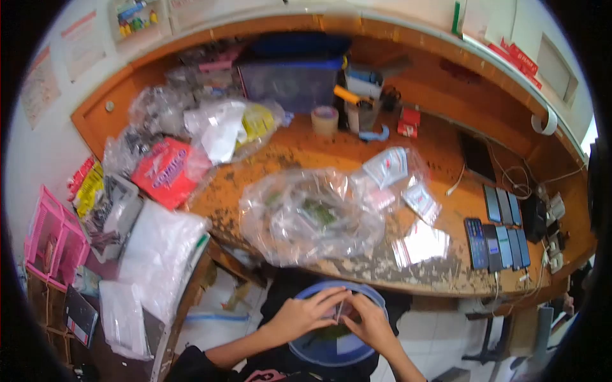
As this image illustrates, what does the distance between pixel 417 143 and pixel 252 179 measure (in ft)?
1.959

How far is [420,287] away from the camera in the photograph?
377mm

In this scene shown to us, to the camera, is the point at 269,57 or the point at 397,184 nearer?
the point at 397,184

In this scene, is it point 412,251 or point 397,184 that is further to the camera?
point 397,184

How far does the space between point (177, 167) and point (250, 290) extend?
855 mm

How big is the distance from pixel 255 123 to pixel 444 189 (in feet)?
2.235

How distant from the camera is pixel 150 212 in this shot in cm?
46.2

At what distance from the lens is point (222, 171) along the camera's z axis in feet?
1.952

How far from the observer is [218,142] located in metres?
0.591

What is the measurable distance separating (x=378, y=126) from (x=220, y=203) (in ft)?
2.020

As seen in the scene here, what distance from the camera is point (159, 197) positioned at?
0.504 m

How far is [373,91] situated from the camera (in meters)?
0.627

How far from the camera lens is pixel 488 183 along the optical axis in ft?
1.702

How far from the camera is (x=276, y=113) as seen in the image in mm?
596

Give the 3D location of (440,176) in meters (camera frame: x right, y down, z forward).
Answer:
(0.467, -0.041, 0.562)

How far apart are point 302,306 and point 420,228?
1.198ft

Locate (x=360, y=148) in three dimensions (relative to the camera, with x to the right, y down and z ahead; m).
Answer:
(0.187, -0.136, 0.640)

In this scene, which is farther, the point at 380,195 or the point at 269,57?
the point at 269,57

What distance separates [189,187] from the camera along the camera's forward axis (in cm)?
52.5

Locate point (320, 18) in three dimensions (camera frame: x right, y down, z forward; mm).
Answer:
(33, -390, 319)

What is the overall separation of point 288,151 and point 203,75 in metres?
0.613
